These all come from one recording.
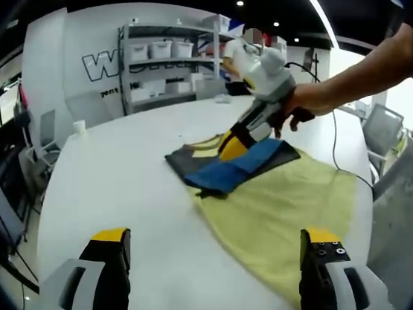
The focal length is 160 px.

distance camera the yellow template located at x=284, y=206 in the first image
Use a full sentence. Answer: As far as I can tell, the yellow template located at x=284, y=206 in the first image is 9.4 inches from the camera.
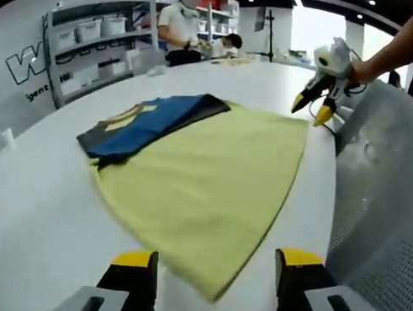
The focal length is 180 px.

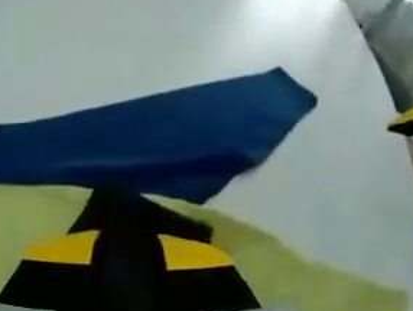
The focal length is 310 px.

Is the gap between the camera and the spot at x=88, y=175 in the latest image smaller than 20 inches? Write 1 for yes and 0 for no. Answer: 1
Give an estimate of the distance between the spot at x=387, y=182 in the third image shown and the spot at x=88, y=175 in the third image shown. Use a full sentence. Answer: The distance separating the spot at x=387, y=182 in the third image shown and the spot at x=88, y=175 in the third image shown is roughly 14.1 inches.
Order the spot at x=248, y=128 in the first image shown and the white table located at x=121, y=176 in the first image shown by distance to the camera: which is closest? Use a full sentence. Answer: In the comparison between the spot at x=248, y=128 in the first image shown and the white table located at x=121, y=176 in the first image shown, the closer to the camera is the spot at x=248, y=128 in the first image shown.
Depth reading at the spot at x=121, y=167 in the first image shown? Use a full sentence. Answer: From the lens, the spot at x=121, y=167 in the first image shown is about 14.4 inches away.
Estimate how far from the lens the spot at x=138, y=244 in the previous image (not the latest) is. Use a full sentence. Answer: The depth of the spot at x=138, y=244 in the previous image (not the latest) is 5.7 inches.
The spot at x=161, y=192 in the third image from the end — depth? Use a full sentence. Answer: The photo places the spot at x=161, y=192 in the third image from the end at a depth of 11.2 inches.
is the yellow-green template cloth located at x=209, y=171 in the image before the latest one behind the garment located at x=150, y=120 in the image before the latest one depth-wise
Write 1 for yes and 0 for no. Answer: 0
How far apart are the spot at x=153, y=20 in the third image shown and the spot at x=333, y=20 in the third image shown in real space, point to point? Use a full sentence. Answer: Taking depth into account, the spot at x=153, y=20 in the third image shown and the spot at x=333, y=20 in the third image shown are 28.1 inches apart.
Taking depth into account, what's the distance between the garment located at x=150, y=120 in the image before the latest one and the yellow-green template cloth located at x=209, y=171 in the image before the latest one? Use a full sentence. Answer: The estimated distance from the yellow-green template cloth located at x=209, y=171 in the image before the latest one to the garment located at x=150, y=120 in the image before the latest one is 7.4 inches.
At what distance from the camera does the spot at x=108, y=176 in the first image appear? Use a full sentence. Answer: Seen from the camera, the spot at x=108, y=176 in the first image lies at a depth of 13.0 inches.
